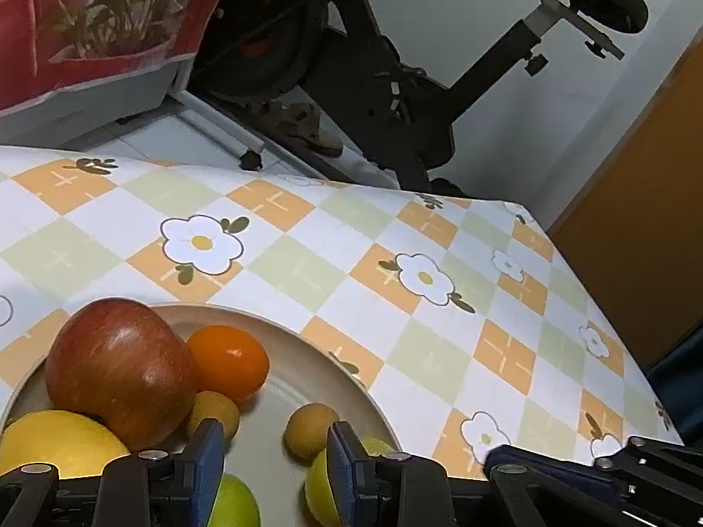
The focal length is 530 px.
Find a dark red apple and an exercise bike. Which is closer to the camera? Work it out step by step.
Dark red apple: at (119, 367), depth ≈ 20.2 cm
Exercise bike: at (269, 42), depth ≈ 117.1 cm
Depths: 20.2 < 117.1
Closer to the camera: dark red apple
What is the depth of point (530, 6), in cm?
104.4
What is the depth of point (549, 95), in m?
1.149
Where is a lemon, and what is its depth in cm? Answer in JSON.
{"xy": [68, 441], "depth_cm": 17.7}
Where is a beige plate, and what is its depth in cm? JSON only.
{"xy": [301, 377], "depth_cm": 29.0}
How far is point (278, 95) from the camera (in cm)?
126.9
